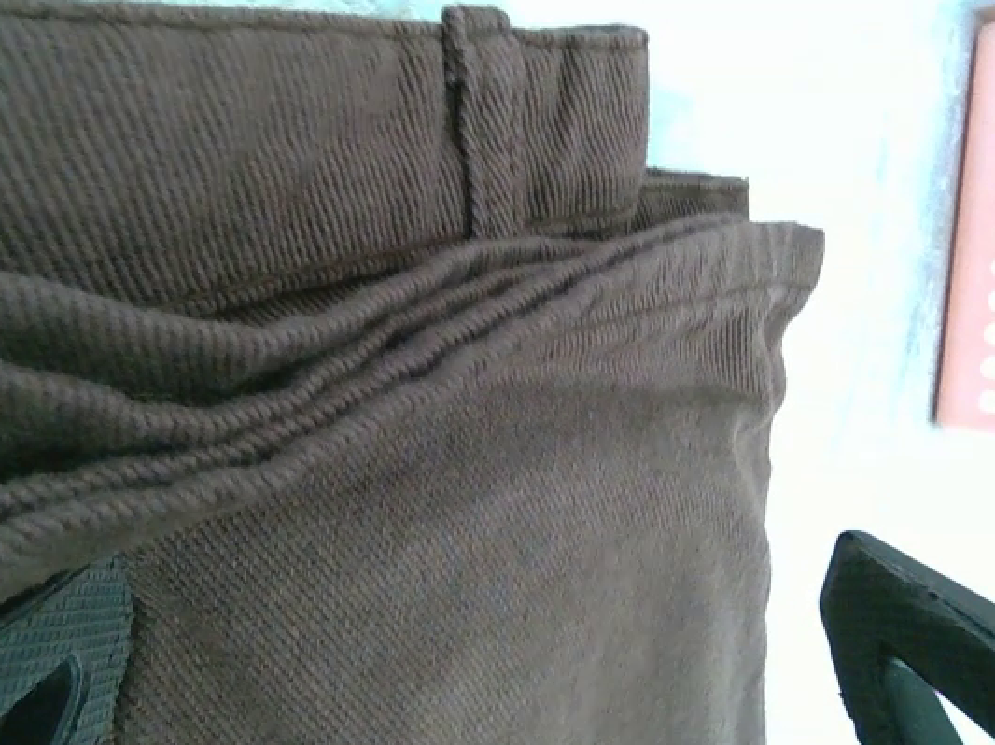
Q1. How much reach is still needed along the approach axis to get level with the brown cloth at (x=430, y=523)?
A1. 2.6 centimetres

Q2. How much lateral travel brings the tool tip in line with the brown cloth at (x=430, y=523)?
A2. left: 0.7 centimetres

